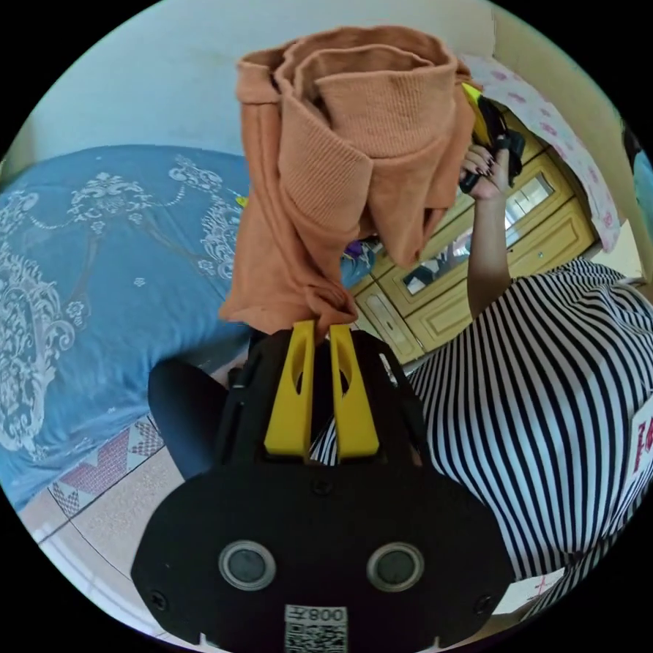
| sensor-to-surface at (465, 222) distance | 146 centimetres |
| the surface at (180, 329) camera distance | 43 centimetres |
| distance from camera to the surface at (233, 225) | 74 centimetres |
